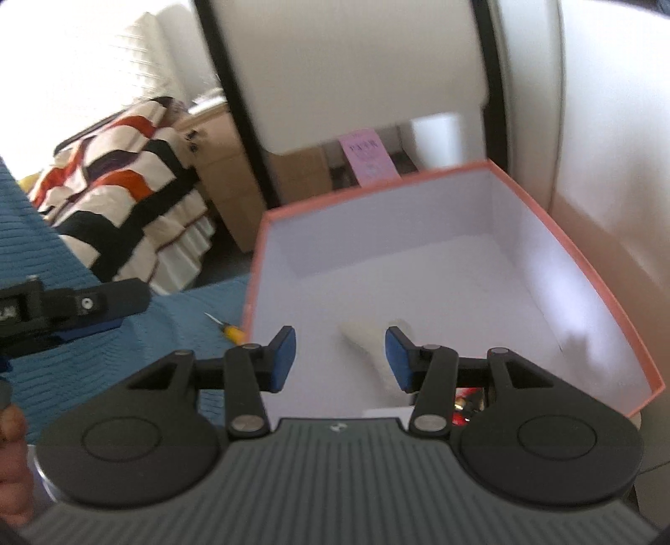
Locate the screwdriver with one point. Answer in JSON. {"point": [228, 329]}
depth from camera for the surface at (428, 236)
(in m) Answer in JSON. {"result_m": 0.421}
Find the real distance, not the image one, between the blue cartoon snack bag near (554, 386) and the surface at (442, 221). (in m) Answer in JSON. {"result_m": null}
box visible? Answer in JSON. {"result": true}
